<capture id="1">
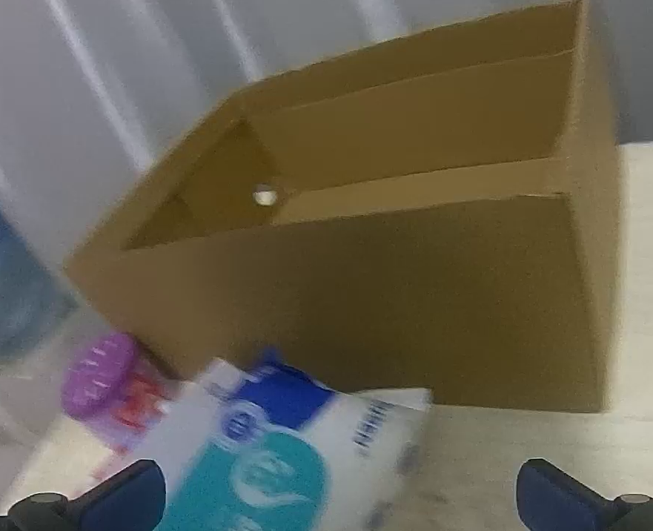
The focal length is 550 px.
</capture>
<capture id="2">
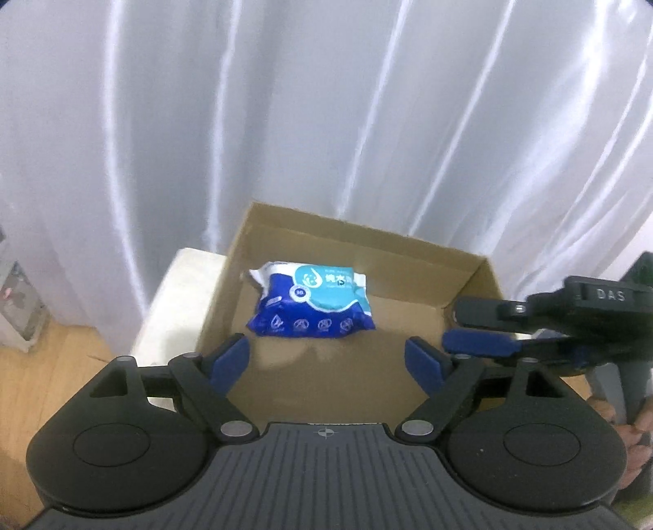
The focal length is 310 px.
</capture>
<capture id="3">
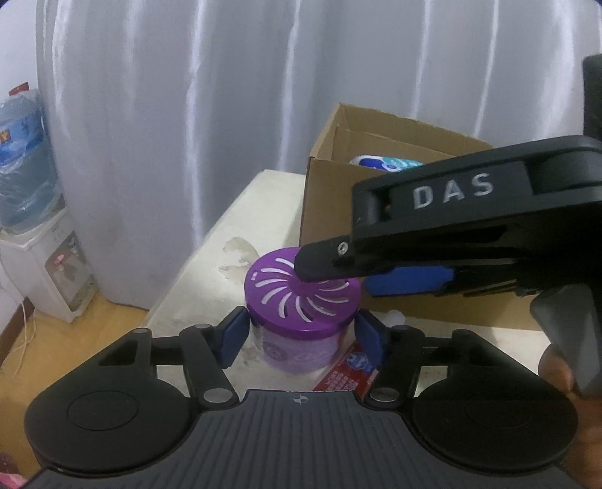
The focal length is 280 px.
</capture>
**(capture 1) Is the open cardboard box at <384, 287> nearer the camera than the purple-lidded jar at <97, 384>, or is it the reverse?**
the open cardboard box

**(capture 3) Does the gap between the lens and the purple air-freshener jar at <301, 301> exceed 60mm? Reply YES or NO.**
YES

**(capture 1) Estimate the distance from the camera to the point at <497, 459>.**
~216mm

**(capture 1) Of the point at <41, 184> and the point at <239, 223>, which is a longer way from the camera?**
the point at <41, 184>

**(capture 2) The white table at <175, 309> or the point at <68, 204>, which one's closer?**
the white table at <175, 309>

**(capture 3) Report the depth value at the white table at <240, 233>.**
~281mm

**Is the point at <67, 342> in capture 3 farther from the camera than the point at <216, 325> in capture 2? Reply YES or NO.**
YES

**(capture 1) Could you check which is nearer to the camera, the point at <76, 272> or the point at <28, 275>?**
the point at <76, 272>

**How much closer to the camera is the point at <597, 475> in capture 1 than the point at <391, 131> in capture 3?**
136mm

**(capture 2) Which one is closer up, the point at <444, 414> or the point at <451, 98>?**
the point at <444, 414>

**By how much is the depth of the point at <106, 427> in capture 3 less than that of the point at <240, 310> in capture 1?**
210mm

